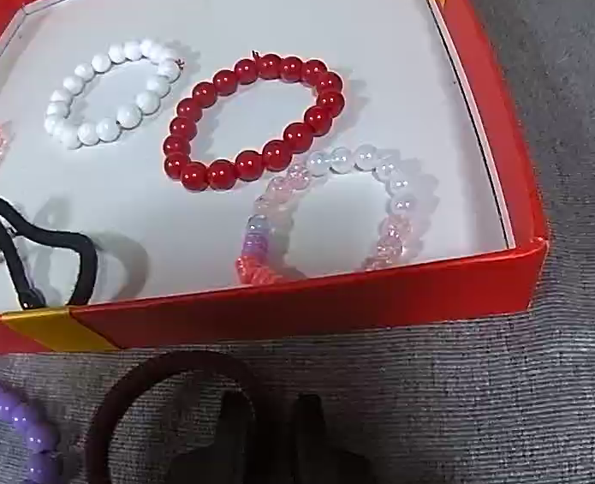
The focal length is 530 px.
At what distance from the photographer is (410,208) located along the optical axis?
0.499ft

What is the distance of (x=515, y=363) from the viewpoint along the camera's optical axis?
124mm

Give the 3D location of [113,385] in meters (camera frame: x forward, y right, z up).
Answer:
(0.136, -0.051, -0.040)

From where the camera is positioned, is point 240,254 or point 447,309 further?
point 240,254

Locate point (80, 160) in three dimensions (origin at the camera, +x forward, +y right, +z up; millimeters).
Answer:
(202, -89, 34)

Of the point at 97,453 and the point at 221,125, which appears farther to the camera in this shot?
the point at 221,125

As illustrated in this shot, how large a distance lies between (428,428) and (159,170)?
12.7 centimetres

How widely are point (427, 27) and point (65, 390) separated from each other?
193mm

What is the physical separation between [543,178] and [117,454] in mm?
153

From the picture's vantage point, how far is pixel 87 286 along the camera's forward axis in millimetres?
150

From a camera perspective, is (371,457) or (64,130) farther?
(64,130)

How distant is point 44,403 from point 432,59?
18.3 centimetres

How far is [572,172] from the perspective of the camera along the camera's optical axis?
0.509 ft

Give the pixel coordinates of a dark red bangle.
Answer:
(162, 378)

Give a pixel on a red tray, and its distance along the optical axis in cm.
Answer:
[255, 322], 13.3 cm

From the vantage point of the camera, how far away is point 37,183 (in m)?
0.201

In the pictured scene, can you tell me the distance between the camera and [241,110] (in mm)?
192

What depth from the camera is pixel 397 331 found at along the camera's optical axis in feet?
0.448

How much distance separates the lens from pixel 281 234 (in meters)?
0.156
